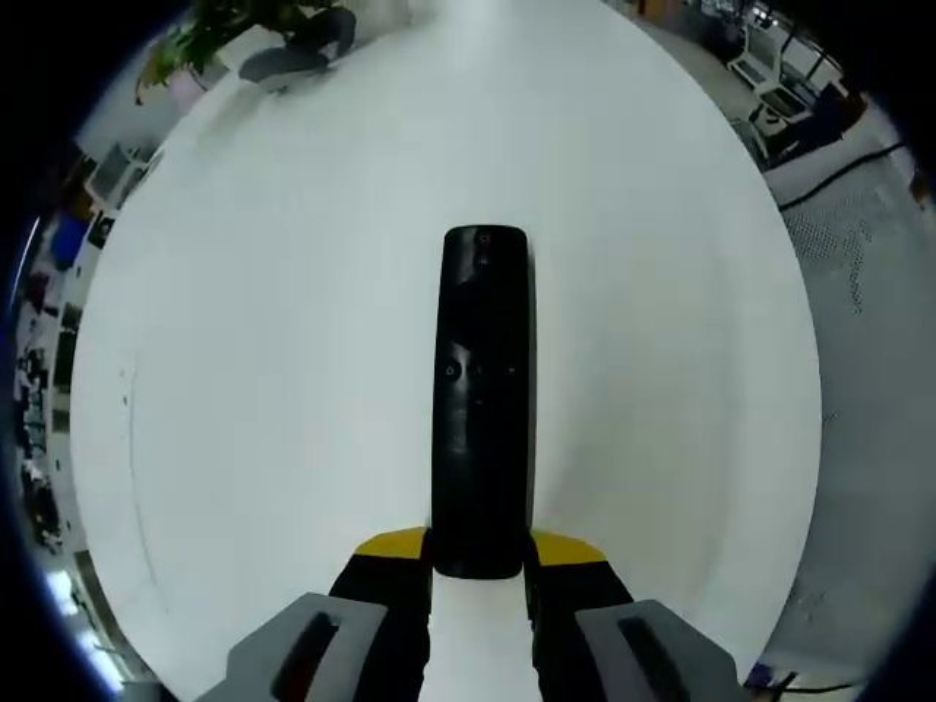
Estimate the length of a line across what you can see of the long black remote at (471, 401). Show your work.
Real size ≈ 3.7 cm
Edges: (434, 401), (529, 403)
Apparent size = √((529 − 434)² + (403 − 401)²) = 95 px
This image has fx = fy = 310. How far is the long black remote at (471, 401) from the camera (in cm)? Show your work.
Distance from the camera = focal length × real size ÷ apparent size = 310 × 3.7 ÷ 95 = 12.1 cm
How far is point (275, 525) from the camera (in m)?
0.13
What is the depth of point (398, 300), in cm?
14.3
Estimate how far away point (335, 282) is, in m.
0.15
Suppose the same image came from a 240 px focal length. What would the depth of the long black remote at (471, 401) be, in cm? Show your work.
Distance from the camera = focal length × real size ÷ apparent size = 240 × 3.7 ÷ 95 = 9.3 cm
